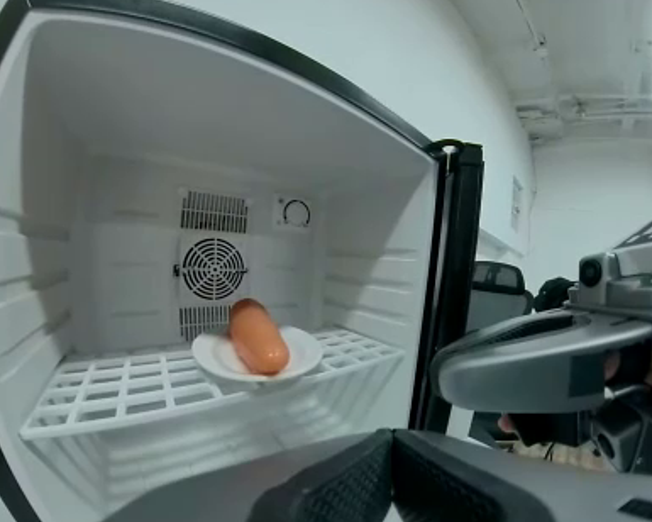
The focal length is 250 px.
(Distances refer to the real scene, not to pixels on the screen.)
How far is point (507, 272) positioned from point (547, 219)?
2.102 metres

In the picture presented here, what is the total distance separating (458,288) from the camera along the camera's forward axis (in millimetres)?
266

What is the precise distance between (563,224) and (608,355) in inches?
128.95

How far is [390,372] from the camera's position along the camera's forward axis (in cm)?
30.2

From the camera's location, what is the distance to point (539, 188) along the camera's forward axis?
7.916 ft

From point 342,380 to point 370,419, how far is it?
0.076 metres

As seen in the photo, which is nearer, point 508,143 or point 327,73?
point 327,73

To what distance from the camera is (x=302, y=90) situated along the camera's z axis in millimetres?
185

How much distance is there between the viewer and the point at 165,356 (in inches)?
9.40

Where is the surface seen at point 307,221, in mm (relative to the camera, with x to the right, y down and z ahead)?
(-30, -64, 423)

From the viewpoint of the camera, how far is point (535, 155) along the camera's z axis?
2471 mm

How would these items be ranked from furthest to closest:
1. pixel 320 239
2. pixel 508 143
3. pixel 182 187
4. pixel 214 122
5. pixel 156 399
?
pixel 508 143 → pixel 320 239 → pixel 182 187 → pixel 214 122 → pixel 156 399

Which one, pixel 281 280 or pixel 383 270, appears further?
pixel 281 280

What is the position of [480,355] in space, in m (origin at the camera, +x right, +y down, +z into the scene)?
(0.063, 0.039, 0.089)

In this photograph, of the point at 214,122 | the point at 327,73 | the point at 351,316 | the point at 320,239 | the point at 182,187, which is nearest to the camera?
the point at 327,73

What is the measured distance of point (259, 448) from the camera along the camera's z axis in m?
0.306

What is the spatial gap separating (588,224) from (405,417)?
3166 mm

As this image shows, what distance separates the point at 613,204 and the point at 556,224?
0.691 metres

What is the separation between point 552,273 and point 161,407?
327.0cm

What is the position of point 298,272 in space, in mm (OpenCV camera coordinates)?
(-44, 17, 420)

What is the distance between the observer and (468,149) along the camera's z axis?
0.261 metres

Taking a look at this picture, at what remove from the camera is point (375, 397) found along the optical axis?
32.1cm
